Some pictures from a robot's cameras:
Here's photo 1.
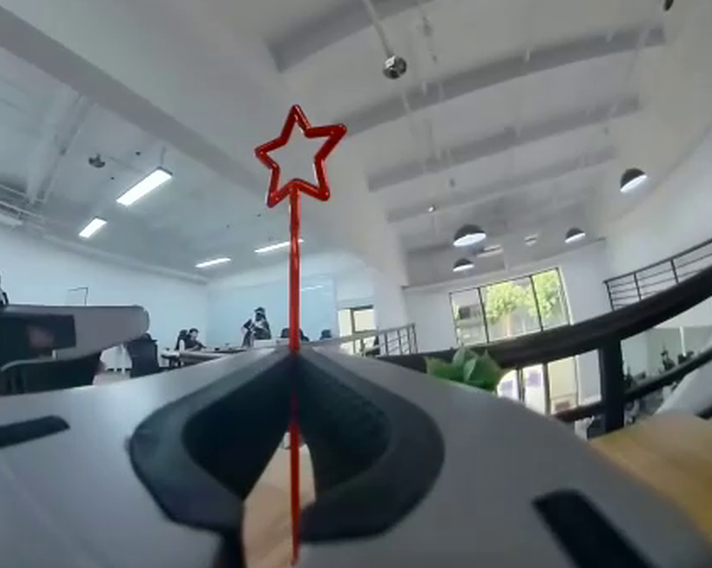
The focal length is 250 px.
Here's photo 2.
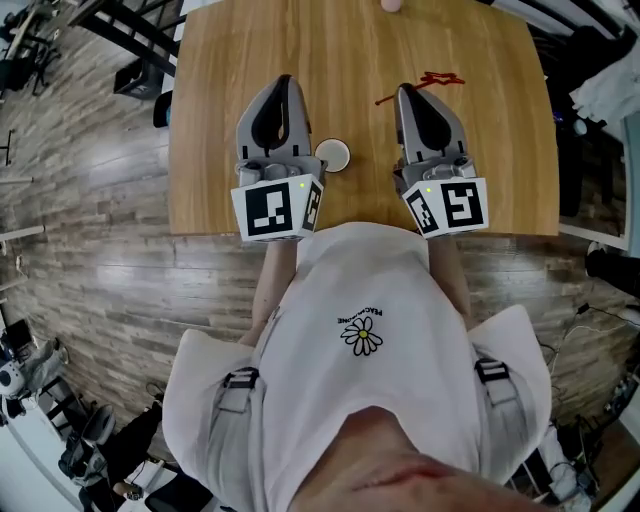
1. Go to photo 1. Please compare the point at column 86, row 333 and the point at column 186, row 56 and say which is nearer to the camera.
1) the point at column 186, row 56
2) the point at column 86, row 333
2
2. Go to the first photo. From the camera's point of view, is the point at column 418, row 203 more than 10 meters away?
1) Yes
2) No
2
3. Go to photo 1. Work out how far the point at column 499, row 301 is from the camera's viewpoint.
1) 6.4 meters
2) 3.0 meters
1
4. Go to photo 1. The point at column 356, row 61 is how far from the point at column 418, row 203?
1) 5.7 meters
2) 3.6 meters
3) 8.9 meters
2
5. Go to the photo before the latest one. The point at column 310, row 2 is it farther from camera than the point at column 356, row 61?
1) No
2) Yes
1
